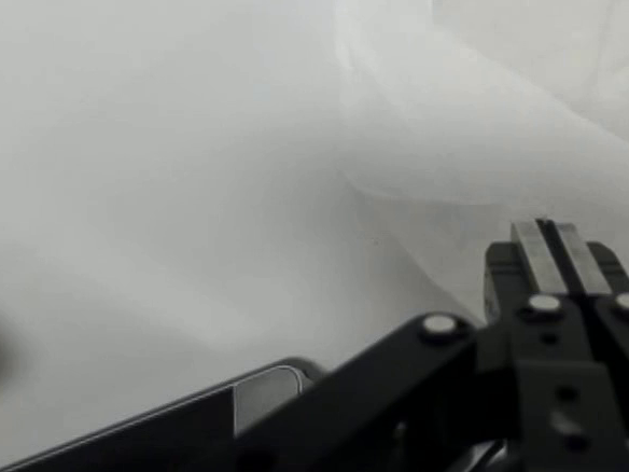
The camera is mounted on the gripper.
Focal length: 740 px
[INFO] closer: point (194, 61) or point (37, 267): point (194, 61)
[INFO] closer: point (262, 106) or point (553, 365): point (553, 365)
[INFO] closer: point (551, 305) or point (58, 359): point (551, 305)
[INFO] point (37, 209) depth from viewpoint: 32.4 centimetres
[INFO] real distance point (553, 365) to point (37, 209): 27.0 centimetres
